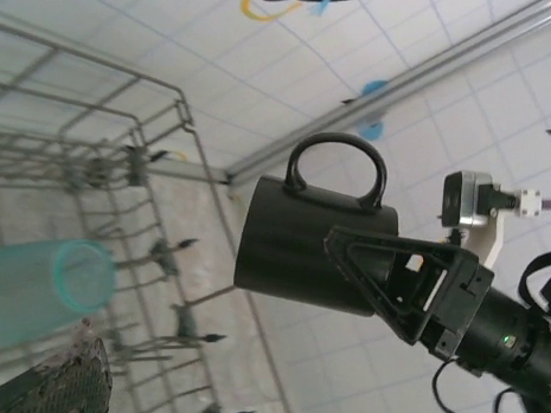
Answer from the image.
forward gap from fingertips along the gripper's pointing direction to the teal cup at pixel (38, 286) (mm)	188
range to the mug at pixel (305, 240) from gripper tips (mm)	194
hand lateral shift for the teal cup at pixel (38, 286) (mm)	205 to the left
